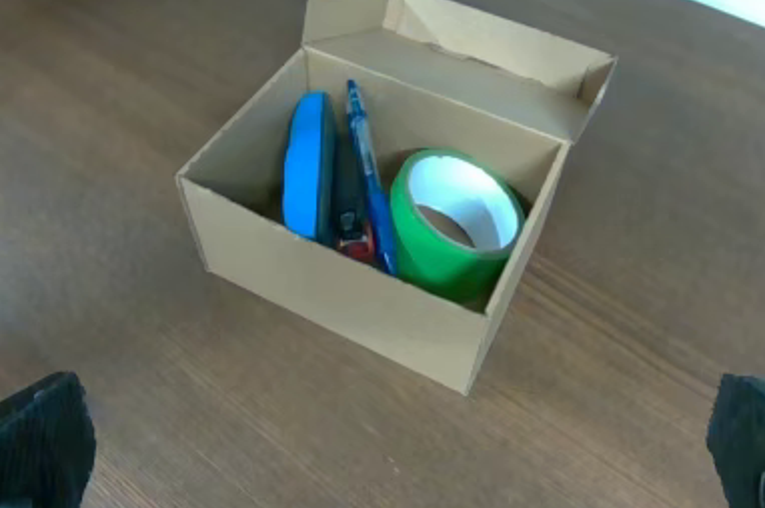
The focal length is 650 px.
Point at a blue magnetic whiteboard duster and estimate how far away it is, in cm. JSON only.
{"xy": [313, 133], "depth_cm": 42.5}
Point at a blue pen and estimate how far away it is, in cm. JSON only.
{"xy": [379, 207], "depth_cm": 39.7}
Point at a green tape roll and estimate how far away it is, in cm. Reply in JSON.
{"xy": [445, 183], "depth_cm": 44.0}
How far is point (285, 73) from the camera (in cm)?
42.8
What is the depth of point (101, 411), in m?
0.377
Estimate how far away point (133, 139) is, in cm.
51.9
